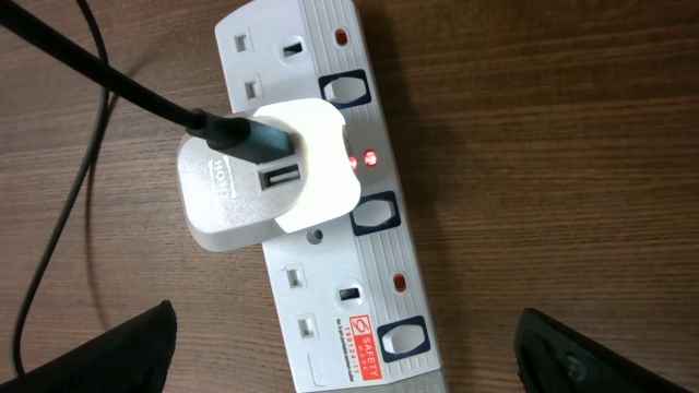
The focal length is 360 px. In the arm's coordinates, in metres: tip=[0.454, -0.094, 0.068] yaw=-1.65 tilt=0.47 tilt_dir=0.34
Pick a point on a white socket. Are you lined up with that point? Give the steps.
White socket: pixel (332, 317)
Spot straight below the gripper: (372, 278)
Error right in the picture ≈ -0.018 m
Error up in the picture ≈ -0.017 m
Picture right, in the arm's axes = (cos(yaw), sin(yaw)) = (cos(-1.65), sin(-1.65)) = (-0.079, -0.997)
Picture up, in the arm's axes = (-sin(yaw), cos(yaw)) = (0.997, -0.079)
Move = error right · picture right + error up · picture up = -0.018 · (-0.079, -0.997) + (-0.017) · (0.997, -0.079) = (-0.016, 0.019) m
Goal = tip + move = (0.454, -0.094) + (-0.016, 0.019) = (0.438, -0.075) m
Distance to move = √((-0.016)² + 0.019²) = 0.025 m
Lined up (within 0.02 m)? 0.025 ≥ 0.02, so no
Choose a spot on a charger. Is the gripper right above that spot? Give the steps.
Charger: pixel (257, 179)
Spot straight below the gripper: (372, 278)
Error right in the picture ≈ -0.035 m
Error up in the picture ≈ 0.040 m
Picture right, in the arm's axes = (cos(yaw), sin(yaw)) = (cos(-1.65), sin(-1.65)) = (-0.079, -0.997)
Picture up, in the arm's axes = (-sin(yaw), cos(yaw)) = (0.997, -0.079)
Move = error right · picture right + error up · picture up = -0.035 · (-0.079, -0.997) + 0.040 · (0.997, -0.079) = (0.043, 0.032) m
Goal = tip + move = (0.454, -0.094) + (0.043, 0.032) = (0.497, -0.062) m
Distance to move = √(0.043² + 0.032²) = 0.054 m
Lined up (within 0.02 m)? 0.054 ≥ 0.02, so no
